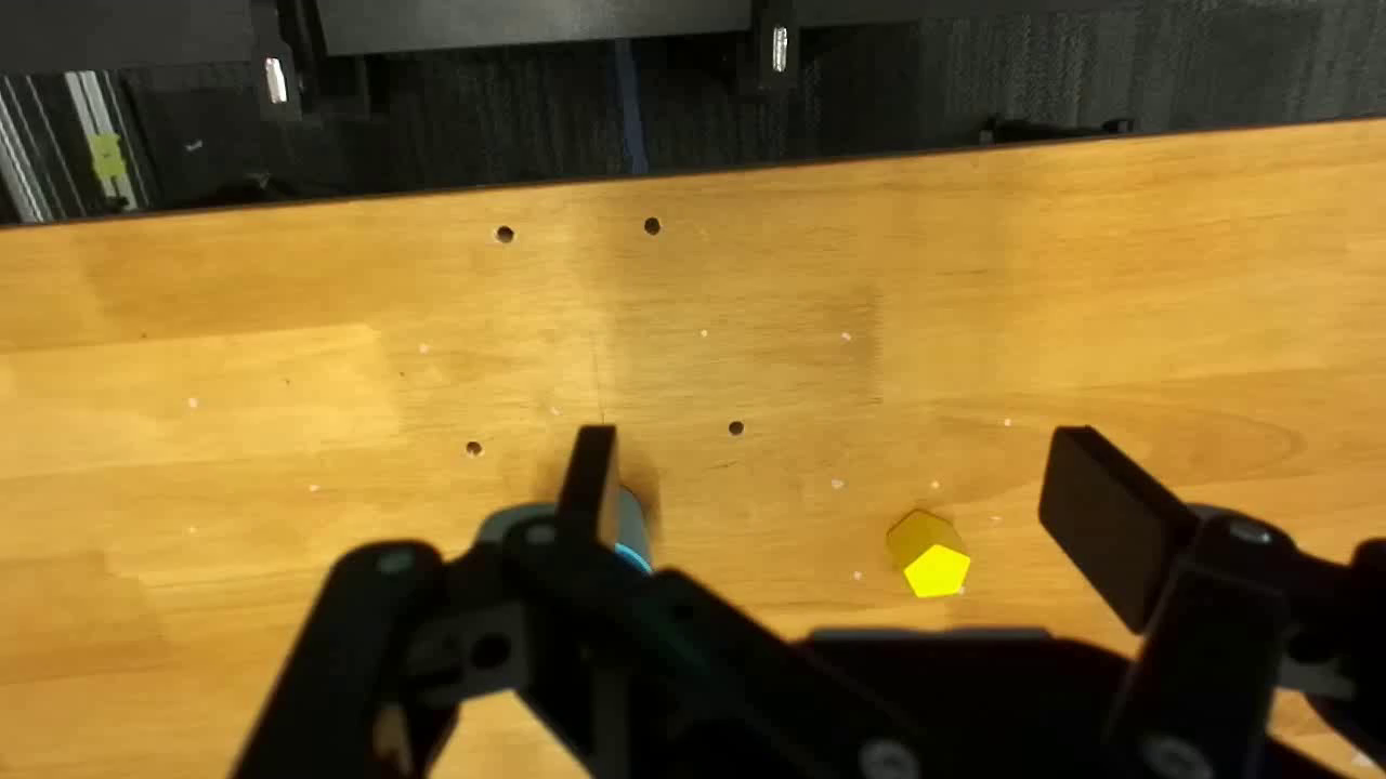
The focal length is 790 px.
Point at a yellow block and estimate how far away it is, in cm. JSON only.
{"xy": [931, 558], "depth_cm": 50.5}
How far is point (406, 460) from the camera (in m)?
0.492
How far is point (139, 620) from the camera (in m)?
0.529
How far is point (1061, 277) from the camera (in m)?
0.466
